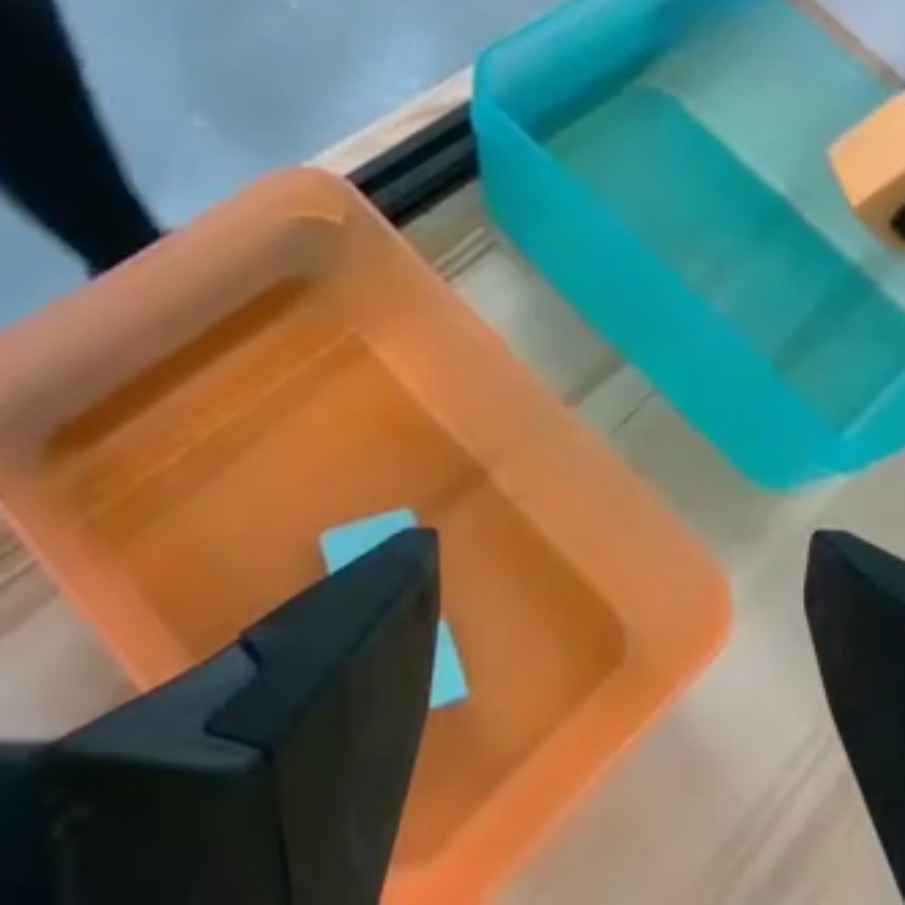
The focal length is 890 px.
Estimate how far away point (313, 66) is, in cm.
143.6
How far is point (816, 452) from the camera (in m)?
0.275
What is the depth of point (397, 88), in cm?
144.5
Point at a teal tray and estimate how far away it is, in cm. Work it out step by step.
Pixel: (758, 250)
Opposite edges: (610, 342), (863, 66)
Size in pixels = √((863 − 610)² + (342 − 66)²) = 374 px
True size ≈ 14.0 cm
Distance from the camera = focal length × true size ÷ size in pixels = 890 × 14.0 ÷ 374 = 33.3 cm
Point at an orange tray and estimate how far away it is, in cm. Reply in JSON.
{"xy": [310, 507], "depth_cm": 28.9}
